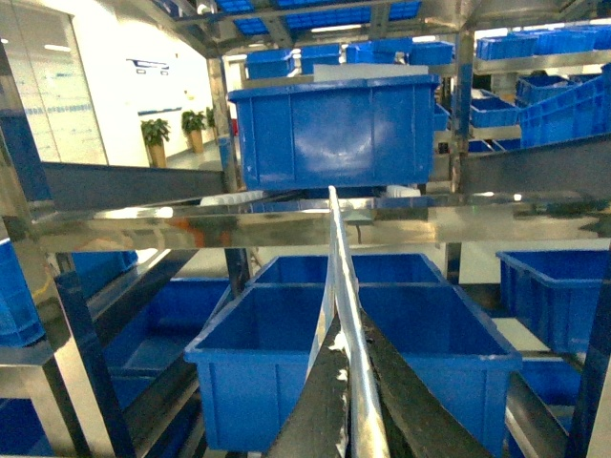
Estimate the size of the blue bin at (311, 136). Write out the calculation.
True size ≈ 32.5 cm
Edge pixels: (240, 141), (432, 128)
Size in the image = sqrt((432 - 240)^2 + (141 - 128)^2) = 192 px
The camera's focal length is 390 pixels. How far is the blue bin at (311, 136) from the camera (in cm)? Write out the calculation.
Depth = focal length * true size / size in the image = 390 * 32.5 / 192 = 66.0 cm
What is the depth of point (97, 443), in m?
0.53
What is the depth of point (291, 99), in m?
0.64
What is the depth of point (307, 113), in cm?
64.0
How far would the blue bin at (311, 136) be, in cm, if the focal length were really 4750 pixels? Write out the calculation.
Depth = focal length * true size / size in the image = 4750 * 32.5 / 192 = 804.0 cm
